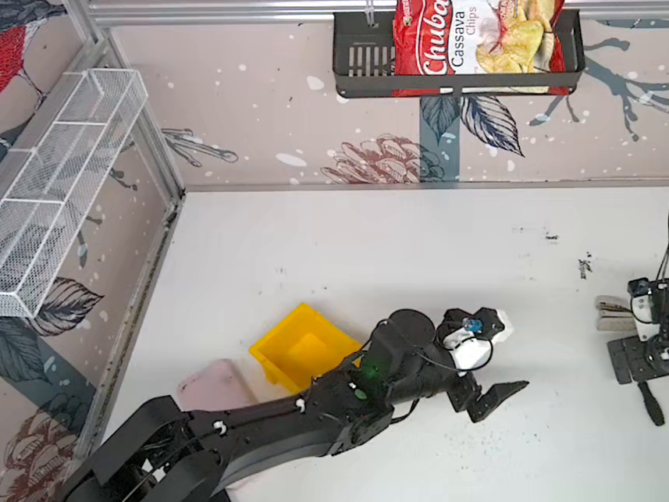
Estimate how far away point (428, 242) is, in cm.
113.6
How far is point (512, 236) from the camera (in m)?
1.145
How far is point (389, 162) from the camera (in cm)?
123.7
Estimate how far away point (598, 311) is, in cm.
102.4
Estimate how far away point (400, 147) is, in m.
1.214
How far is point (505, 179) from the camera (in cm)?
126.9
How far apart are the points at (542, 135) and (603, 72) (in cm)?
17.6
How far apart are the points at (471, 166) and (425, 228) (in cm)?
19.8
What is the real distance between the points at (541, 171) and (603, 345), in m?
0.430
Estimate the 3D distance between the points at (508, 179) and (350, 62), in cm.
47.7
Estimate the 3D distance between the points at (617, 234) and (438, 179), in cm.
39.8
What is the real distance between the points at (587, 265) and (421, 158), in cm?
41.3
